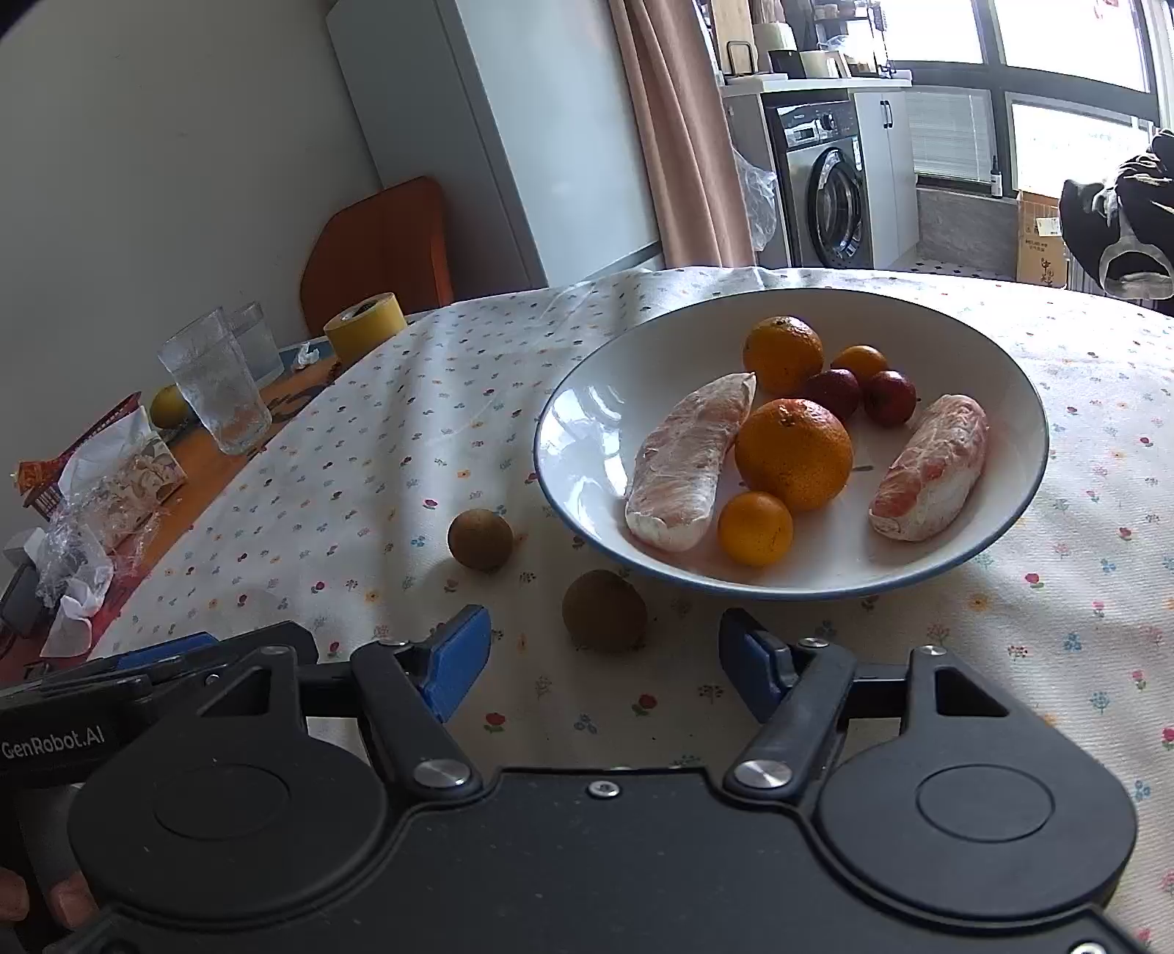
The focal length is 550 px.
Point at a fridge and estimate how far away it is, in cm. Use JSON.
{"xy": [507, 100], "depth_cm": 77.2}
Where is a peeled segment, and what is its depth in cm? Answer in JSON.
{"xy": [679, 461], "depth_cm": 19.9}
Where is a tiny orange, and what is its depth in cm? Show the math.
Position in the image: (756, 531)
Opposite edges: (755, 492), (755, 566)
Size in pixels = 566 − 492 = 74 px
Physical size ≈ 2.4 cm
Depth = focal length × physical size / size in pixels = 550 × 2.4 / 74 = 17.8 cm
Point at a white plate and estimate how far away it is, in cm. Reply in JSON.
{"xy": [596, 419], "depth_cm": 24.3}
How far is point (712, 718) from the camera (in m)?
0.15
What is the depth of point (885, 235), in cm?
185.0
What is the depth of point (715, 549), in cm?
18.1
